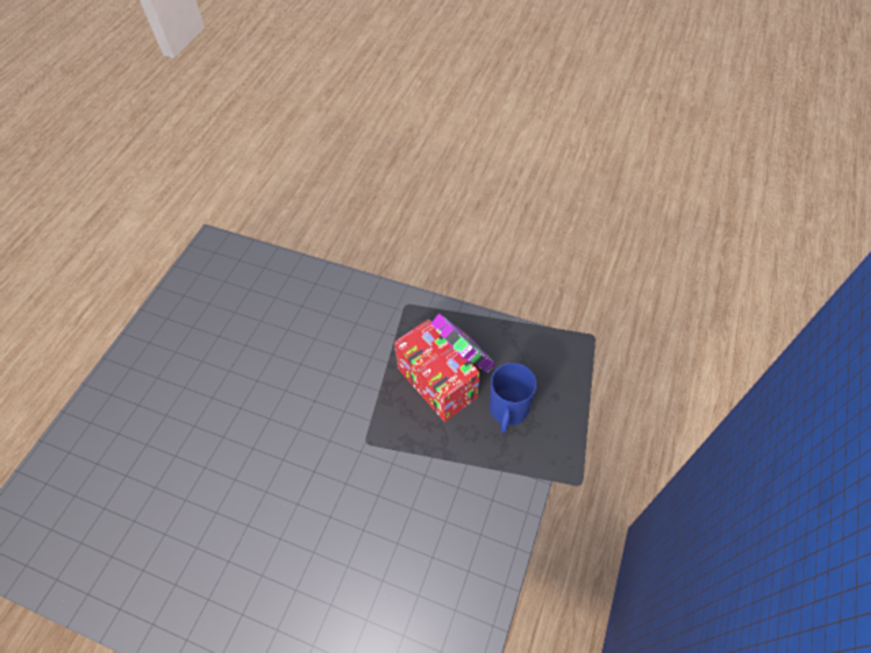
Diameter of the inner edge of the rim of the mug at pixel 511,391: 7 centimeters
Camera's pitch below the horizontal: 57°
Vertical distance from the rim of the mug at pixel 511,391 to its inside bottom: 9 centimeters
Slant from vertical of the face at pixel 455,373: 90°
